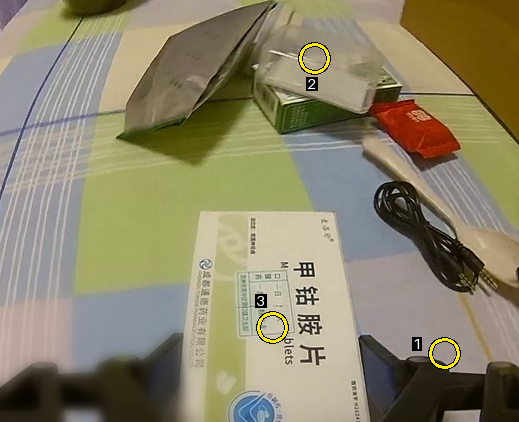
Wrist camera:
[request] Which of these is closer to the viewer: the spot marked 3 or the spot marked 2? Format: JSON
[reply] {"estimate": "spot marked 3"}
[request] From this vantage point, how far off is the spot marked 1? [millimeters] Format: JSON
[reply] {"estimate_mm": 171}
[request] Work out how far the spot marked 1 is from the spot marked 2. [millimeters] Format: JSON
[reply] {"estimate_mm": 237}
